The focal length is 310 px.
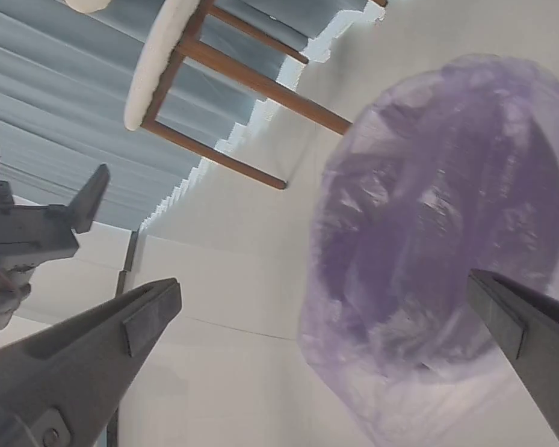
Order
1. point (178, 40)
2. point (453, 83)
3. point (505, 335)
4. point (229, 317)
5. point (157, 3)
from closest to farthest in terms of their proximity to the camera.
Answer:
1. point (505, 335)
2. point (453, 83)
3. point (178, 40)
4. point (157, 3)
5. point (229, 317)

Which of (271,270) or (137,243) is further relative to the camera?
(137,243)

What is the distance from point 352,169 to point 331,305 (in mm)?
121

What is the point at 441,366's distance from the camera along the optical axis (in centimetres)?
16.2

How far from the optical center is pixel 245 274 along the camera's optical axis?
987 millimetres

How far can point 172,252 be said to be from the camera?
185.3 centimetres

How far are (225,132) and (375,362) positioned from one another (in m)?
1.241

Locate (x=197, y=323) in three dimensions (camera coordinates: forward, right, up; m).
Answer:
(1.264, -0.324, -0.402)

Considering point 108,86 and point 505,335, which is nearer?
point 505,335

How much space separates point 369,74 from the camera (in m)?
0.644

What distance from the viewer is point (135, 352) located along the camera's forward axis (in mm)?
80

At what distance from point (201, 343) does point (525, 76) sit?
50.24 inches

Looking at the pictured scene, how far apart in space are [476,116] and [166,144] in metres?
1.520

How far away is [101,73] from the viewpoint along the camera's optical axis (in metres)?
1.000

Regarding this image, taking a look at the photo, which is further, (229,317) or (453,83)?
(229,317)

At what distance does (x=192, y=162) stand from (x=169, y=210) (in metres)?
0.700

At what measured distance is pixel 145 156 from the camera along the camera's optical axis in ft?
5.264

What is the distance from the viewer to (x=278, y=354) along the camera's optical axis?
0.761 meters

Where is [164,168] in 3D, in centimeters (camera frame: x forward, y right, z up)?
(172.8, -65.4, 28.7)

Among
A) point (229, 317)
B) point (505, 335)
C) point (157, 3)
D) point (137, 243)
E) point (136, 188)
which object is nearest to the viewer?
point (505, 335)

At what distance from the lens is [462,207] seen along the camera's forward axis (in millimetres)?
171

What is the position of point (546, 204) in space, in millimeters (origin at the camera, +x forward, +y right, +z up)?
(132, 141, 1)

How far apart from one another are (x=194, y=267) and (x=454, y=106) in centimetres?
139.8
